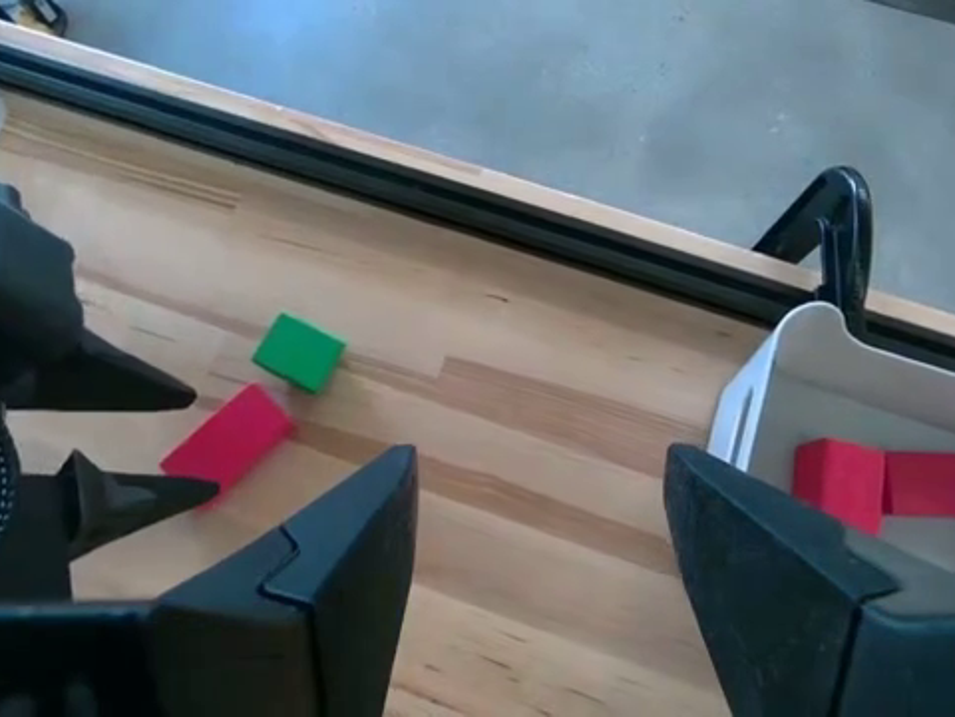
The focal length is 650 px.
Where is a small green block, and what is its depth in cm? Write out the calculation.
Position in the image: (297, 351)
Edge pixels: (265, 336), (333, 369)
Span in pixels = √((333 - 265)² + (369 - 336)²) = 76 px
True span ≈ 4.0 cm
Depth = focal length · true span / span in pixels = 650 · 4.0 / 76 = 34.2 cm
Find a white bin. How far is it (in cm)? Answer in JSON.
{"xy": [822, 387], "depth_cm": 34.0}
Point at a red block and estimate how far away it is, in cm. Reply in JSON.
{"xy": [840, 469], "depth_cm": 30.5}
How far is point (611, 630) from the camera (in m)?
0.312
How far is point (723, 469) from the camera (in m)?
0.094
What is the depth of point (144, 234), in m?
0.370
